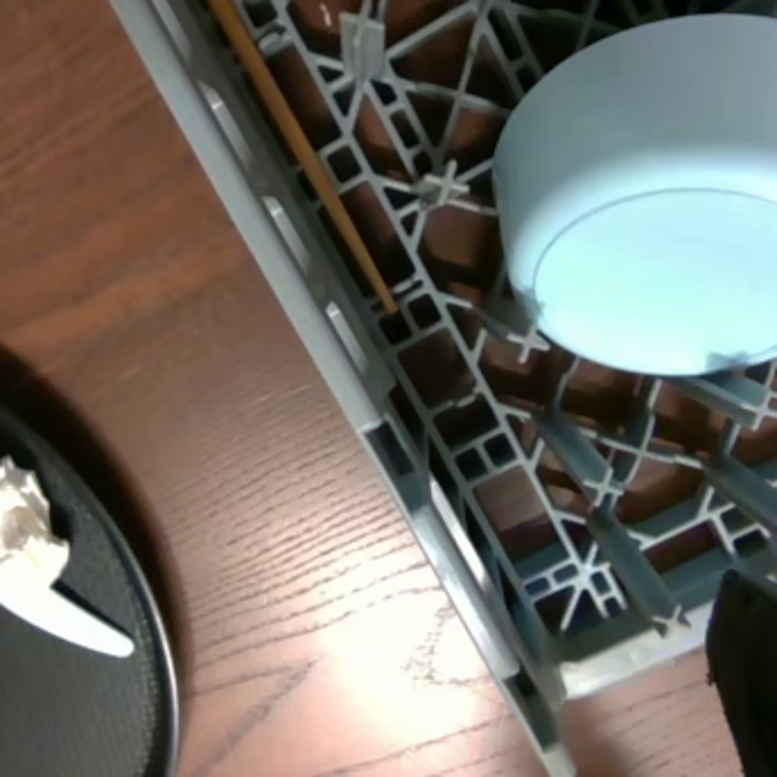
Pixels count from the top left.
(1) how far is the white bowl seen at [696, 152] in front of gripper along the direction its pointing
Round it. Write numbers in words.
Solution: Twelve centimetres
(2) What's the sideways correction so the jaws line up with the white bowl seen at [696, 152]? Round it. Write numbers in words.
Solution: Right by nine centimetres
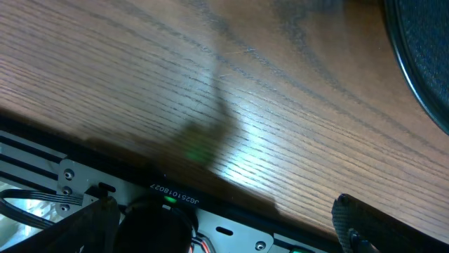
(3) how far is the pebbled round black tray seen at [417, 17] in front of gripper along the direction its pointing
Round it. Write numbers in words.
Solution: Ten centimetres
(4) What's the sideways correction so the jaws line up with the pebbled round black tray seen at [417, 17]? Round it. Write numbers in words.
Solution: Right by thirteen centimetres
